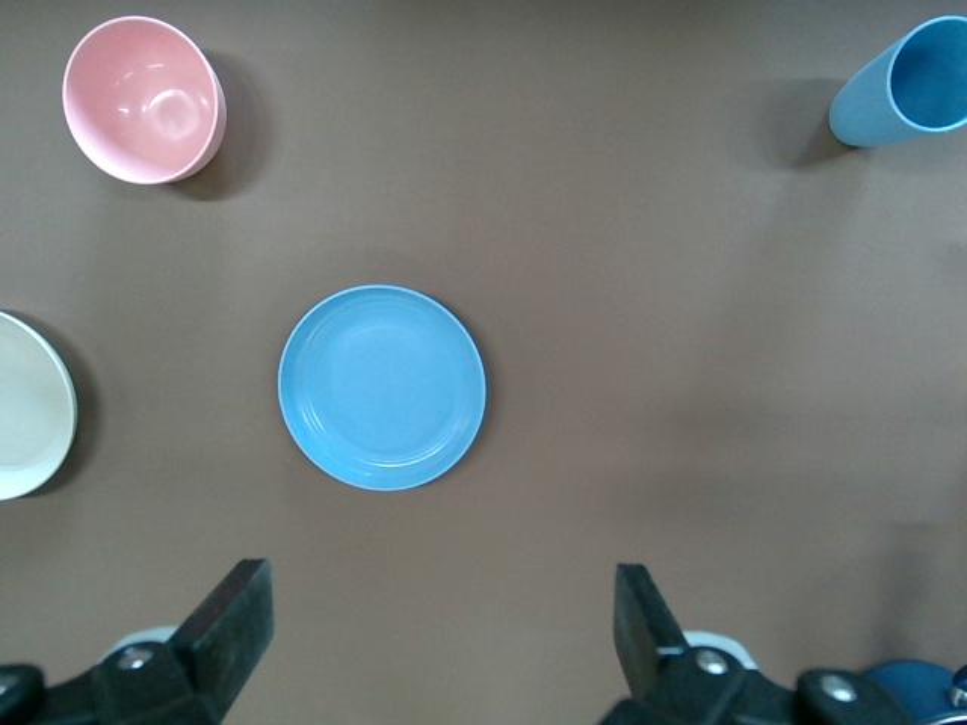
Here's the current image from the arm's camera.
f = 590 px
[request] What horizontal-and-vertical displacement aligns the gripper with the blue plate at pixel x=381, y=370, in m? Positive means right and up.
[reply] (-0.089, 0.006)
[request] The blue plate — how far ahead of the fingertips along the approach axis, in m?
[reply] 0.414
